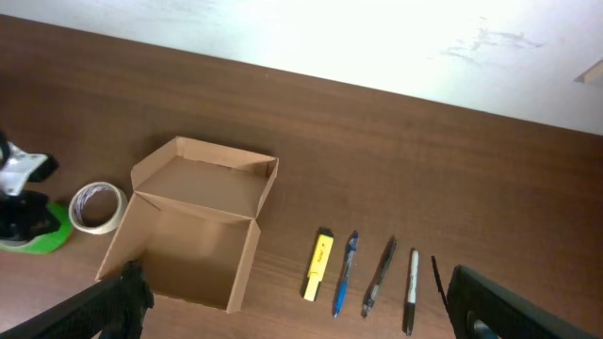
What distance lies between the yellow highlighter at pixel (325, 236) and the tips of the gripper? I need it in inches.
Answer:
17.6 in
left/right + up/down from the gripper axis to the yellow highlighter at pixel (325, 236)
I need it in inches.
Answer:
1.7 in right; 10.1 in down
